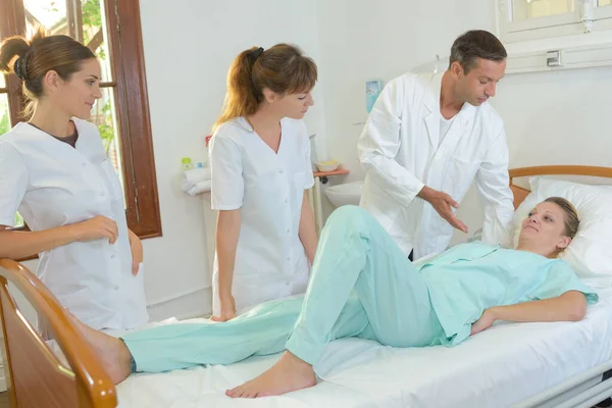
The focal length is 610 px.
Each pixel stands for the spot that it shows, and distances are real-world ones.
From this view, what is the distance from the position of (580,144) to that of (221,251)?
151 centimetres

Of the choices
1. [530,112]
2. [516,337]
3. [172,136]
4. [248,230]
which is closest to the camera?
[516,337]

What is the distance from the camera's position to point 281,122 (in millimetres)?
2004

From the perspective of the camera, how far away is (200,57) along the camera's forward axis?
3.40 meters

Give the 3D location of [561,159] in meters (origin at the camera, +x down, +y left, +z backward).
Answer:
(-0.18, -1.05, -2.52)

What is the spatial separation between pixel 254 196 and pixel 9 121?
1589 millimetres

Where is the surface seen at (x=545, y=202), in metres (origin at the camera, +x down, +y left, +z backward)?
(-0.01, -0.84, -2.15)

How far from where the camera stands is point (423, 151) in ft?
7.47

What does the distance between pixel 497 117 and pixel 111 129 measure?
196 centimetres

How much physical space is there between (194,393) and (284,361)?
22cm

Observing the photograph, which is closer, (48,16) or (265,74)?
(265,74)

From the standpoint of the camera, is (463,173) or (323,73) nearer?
(463,173)

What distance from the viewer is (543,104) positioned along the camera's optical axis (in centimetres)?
255

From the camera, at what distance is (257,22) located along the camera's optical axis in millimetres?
3576

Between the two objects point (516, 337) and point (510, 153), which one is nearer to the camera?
point (516, 337)

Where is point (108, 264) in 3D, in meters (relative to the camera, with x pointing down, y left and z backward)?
(0.17, 0.54, -1.69)

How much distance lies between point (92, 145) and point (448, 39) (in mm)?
1860

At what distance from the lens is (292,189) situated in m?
2.01

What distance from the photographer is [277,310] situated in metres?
1.70

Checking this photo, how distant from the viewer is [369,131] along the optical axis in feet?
7.43

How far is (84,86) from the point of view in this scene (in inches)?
65.1

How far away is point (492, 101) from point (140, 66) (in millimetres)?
1770

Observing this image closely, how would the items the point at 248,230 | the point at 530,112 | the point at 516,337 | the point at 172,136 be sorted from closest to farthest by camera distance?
the point at 516,337, the point at 248,230, the point at 530,112, the point at 172,136
